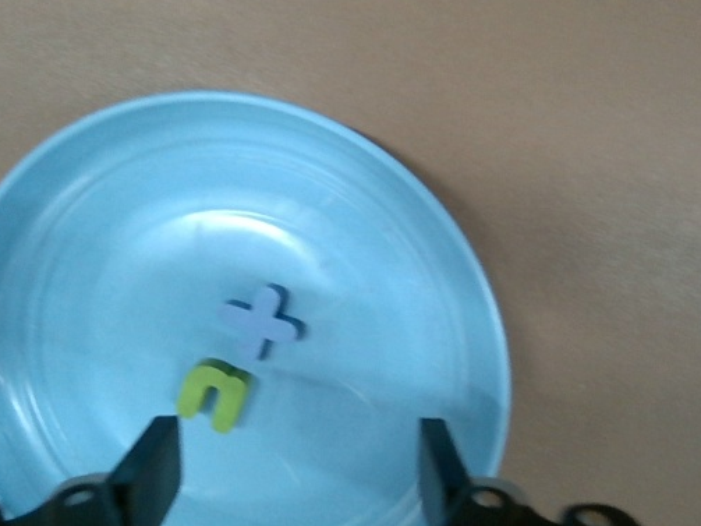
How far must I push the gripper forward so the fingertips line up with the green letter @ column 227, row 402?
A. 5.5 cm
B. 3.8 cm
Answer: B
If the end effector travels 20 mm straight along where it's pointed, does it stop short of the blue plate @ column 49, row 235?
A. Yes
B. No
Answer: A
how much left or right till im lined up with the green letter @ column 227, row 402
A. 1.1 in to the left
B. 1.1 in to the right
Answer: A
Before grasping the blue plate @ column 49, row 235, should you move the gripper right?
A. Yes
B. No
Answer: B
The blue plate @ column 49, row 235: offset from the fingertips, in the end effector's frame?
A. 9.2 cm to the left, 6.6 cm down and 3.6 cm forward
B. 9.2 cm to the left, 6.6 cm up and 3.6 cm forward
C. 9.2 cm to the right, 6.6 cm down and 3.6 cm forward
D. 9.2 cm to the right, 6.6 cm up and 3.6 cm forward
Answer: B
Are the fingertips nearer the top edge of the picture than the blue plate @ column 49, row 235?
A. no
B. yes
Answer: A
